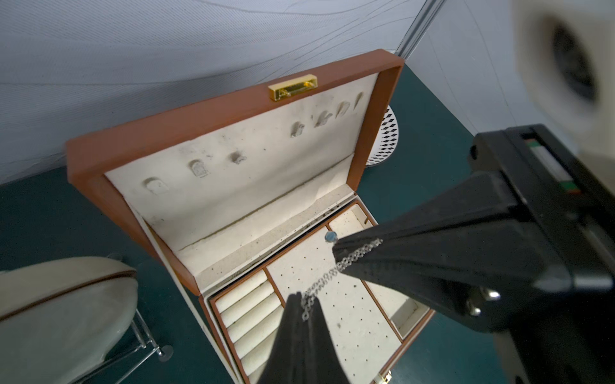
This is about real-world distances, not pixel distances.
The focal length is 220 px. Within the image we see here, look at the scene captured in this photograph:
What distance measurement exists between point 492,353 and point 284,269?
1.134ft

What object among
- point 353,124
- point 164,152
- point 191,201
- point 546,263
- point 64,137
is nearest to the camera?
point 546,263

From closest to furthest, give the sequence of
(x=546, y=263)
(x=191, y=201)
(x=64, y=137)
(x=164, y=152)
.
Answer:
(x=546, y=263)
(x=164, y=152)
(x=191, y=201)
(x=64, y=137)

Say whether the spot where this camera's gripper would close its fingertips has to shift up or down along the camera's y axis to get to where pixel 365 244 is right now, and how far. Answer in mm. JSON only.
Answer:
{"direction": "up", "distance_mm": 27}

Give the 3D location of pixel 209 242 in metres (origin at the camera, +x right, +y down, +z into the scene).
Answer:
(-0.089, 0.050, 0.202)

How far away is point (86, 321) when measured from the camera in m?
0.126

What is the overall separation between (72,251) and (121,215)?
0.748ft

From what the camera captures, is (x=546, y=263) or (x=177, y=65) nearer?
(x=546, y=263)

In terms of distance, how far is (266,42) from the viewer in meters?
0.351

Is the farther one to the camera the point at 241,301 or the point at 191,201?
the point at 241,301

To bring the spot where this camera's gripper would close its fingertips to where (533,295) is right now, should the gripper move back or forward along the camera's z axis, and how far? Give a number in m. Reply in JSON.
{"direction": "back", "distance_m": 0.028}

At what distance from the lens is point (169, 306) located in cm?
25.3

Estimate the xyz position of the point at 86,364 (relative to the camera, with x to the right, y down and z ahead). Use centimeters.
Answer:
(-13.7, 10.6, 13.6)

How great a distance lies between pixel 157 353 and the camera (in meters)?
0.233

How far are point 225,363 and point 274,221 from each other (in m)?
0.128

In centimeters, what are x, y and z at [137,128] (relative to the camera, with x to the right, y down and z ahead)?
(-8.3, -2.7, 10.8)

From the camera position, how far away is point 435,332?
1.033 feet

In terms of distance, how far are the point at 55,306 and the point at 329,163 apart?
0.743 feet

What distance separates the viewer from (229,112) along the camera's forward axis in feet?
0.393

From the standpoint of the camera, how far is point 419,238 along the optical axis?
0.282 feet

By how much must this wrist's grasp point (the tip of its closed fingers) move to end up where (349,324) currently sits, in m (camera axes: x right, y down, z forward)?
(0.049, 0.093, 0.141)

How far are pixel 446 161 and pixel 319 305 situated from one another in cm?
50.3

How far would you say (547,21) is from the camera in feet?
1.302

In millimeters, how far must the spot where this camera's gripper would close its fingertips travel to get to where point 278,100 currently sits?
106

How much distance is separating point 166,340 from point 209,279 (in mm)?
91

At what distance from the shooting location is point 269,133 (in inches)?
6.38

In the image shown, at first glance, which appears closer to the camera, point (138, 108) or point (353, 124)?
point (353, 124)
